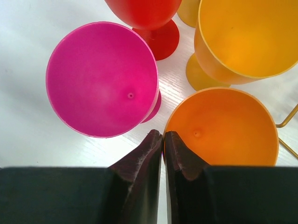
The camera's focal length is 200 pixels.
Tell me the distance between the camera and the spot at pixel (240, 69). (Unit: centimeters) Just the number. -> 20.2
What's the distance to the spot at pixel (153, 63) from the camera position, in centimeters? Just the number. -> 15.0
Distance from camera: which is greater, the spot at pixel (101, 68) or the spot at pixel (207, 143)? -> spot at pixel (101, 68)
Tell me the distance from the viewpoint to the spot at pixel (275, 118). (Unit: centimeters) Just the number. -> 28.9
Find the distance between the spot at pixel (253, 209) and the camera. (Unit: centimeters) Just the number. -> 2.9
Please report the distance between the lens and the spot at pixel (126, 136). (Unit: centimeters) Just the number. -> 31.2
